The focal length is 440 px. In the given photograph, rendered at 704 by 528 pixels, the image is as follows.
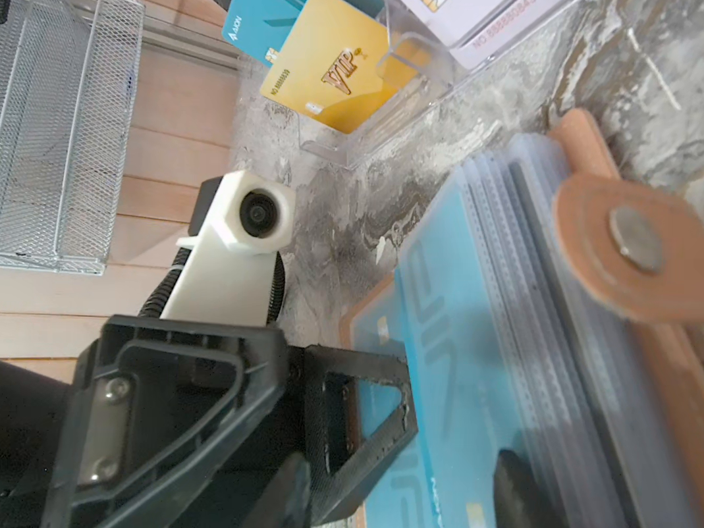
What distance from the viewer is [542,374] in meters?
0.090

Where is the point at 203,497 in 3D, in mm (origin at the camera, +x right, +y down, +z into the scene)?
(-49, 73, 164)

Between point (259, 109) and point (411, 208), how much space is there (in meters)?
0.372

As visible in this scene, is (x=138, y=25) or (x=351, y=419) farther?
(x=138, y=25)

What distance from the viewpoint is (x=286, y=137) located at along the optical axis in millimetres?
387

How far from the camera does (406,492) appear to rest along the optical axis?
149 mm

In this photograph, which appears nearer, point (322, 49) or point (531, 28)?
point (531, 28)

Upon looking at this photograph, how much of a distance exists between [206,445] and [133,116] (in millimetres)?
683

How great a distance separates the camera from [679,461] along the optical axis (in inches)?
3.14

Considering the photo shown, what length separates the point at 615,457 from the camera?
3.19 inches

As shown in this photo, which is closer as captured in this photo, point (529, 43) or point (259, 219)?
point (529, 43)

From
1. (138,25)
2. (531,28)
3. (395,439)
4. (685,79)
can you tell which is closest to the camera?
(685,79)

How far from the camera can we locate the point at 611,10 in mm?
105

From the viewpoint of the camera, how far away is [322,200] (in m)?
0.295

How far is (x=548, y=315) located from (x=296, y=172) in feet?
0.930

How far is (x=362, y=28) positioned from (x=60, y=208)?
0.499m

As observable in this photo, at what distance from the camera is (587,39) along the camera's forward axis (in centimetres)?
11.1

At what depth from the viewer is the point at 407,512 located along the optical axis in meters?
0.147

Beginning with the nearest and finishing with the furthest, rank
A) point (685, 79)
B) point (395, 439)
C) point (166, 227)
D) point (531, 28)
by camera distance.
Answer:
point (685, 79) < point (531, 28) < point (395, 439) < point (166, 227)

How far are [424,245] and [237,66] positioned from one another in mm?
672

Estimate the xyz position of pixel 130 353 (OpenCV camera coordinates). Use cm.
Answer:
(-6.8, 2.5, 15.0)

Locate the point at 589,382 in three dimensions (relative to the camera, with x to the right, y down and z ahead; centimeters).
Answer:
(4.8, 2.2, 8.7)

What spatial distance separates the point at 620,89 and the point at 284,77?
0.520 feet
